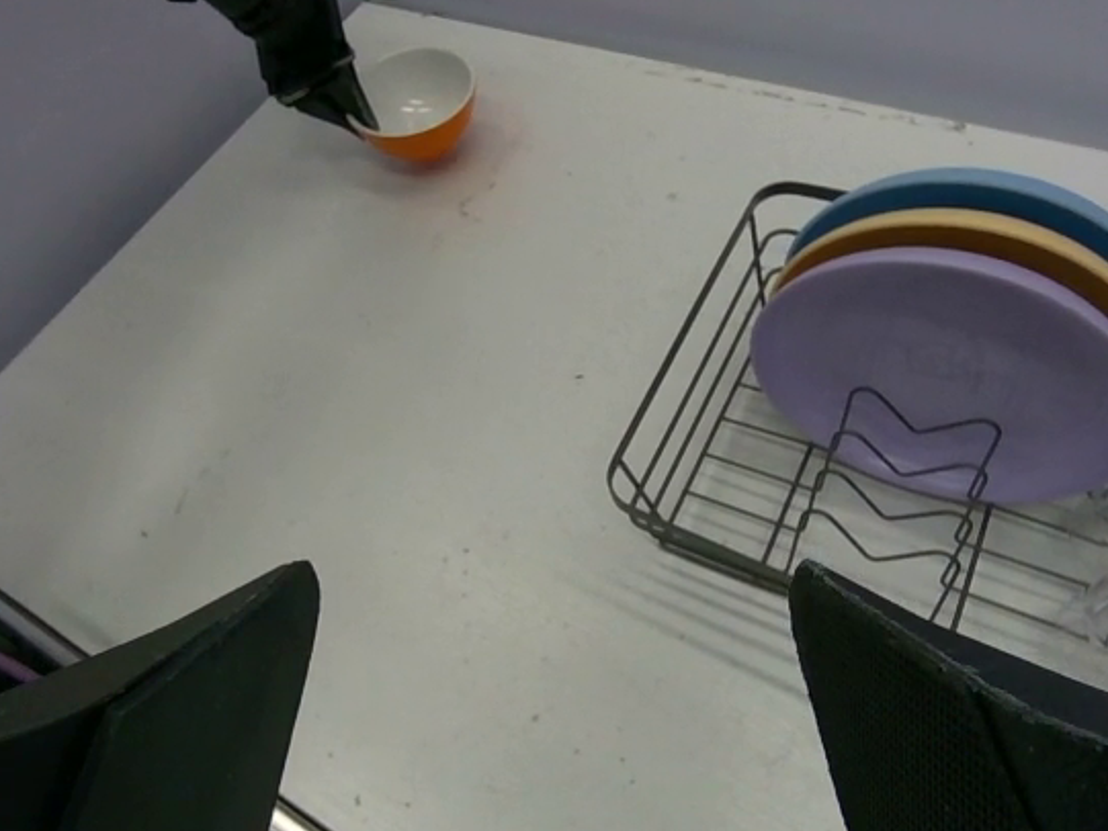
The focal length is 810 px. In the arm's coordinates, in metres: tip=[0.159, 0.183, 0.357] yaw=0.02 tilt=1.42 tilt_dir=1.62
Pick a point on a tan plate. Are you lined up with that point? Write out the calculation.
Tan plate: pixel (982, 232)
Spot straight below the gripper: (665, 817)
Error right in the picture: about 0.165 m
Error up in the picture: about 0.208 m
Picture right, in the arm's axes = (cos(yaw), sin(yaw)) = (cos(0.02), sin(0.02)) = (1.000, 0.020)
Picture up, in the arm's axes = (-sin(yaw), cos(yaw)) = (-0.020, 1.000)
Move = error right * picture right + error up * picture up = 0.165 * (1.000, 0.020) + 0.208 * (-0.020, 1.000) = (0.161, 0.211) m
Target = tip + move = (0.159, 0.183) + (0.161, 0.211) = (0.320, 0.394) m
Length of the move = sqrt(0.161^2 + 0.211^2) = 0.265 m
Lined up (within 0.02 m)? 0.265 >= 0.02, so no
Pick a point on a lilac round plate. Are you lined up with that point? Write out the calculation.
Lilac round plate: pixel (959, 334)
Spot straight below the gripper: (665, 817)
Error right in the picture: about 0.164 m
Error up in the picture: about 0.192 m
Picture right, in the arm's axes = (cos(yaw), sin(yaw)) = (cos(0.02), sin(0.02)) = (1.000, 0.020)
Picture up, in the arm's axes = (-sin(yaw), cos(yaw)) = (-0.020, 1.000)
Move = error right * picture right + error up * picture up = 0.164 * (1.000, 0.020) + 0.192 * (-0.020, 1.000) = (0.160, 0.195) m
Target = tip + move = (0.159, 0.183) + (0.160, 0.195) = (0.319, 0.378) m
Length of the move = sqrt(0.160^2 + 0.195^2) = 0.252 m
Lined up (within 0.02 m)? 0.252 >= 0.02, so no
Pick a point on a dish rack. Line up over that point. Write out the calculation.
Dish rack: pixel (713, 475)
Spot straight below the gripper: (665, 817)
Error right in the picture: about 0.046 m
Error up in the picture: about 0.210 m
Picture right, in the arm's axes = (cos(yaw), sin(yaw)) = (cos(0.02), sin(0.02)) = (1.000, 0.020)
Picture up, in the arm's axes = (-sin(yaw), cos(yaw)) = (-0.020, 1.000)
Move = error right * picture right + error up * picture up = 0.046 * (1.000, 0.020) + 0.210 * (-0.020, 1.000) = (0.042, 0.211) m
Target = tip + move = (0.159, 0.183) + (0.042, 0.211) = (0.201, 0.394) m
Length of the move = sqrt(0.042^2 + 0.211^2) = 0.215 m
Lined up to begin with (within 0.02 m)? 0.215 >= 0.02, so no
